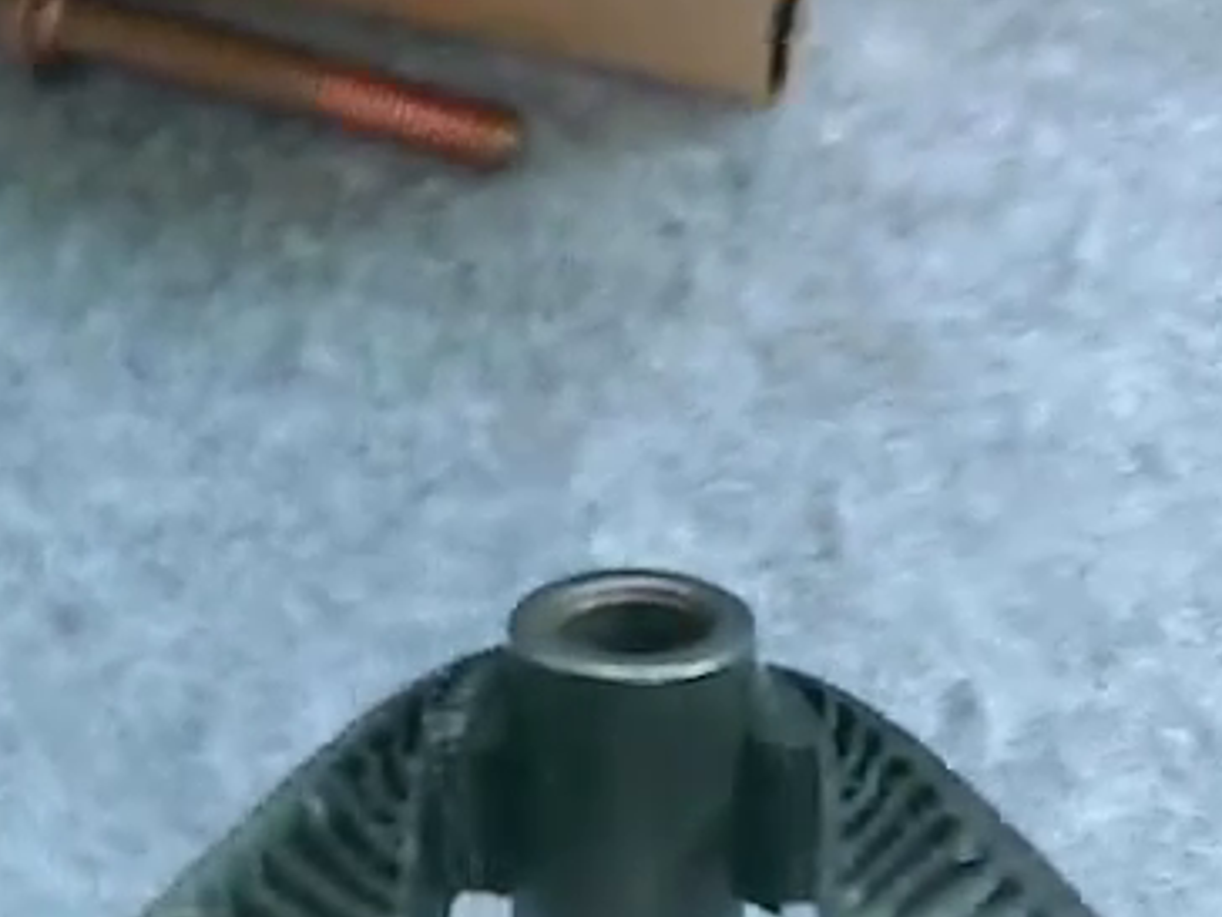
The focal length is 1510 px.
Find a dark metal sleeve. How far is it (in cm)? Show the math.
Pixel: (626, 871)
Edges: (511, 826), (733, 826)
Size in pixels = 733 - 511 = 222 px
True size ≈ 1.7 cm
Depth = focal length * true size / size in pixels = 1510 * 1.7 / 222 = 11.6 cm
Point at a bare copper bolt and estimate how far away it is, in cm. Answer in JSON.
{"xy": [52, 18], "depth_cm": 20.7}
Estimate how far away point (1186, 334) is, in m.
0.209
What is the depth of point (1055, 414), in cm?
20.5
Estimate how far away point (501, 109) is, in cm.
21.5
